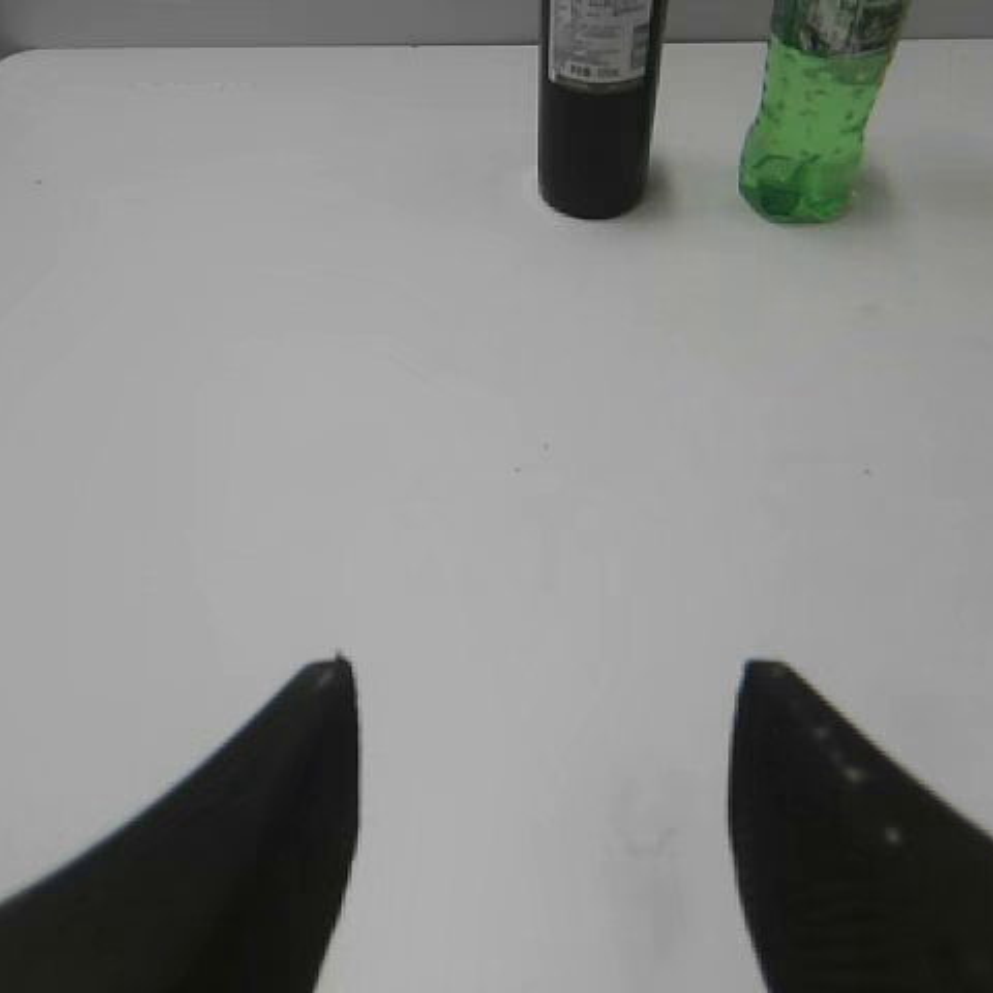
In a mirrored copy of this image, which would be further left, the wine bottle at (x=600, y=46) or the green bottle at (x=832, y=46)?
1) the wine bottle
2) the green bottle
2

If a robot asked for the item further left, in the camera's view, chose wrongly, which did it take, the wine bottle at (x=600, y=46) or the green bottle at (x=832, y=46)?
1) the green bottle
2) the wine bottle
1

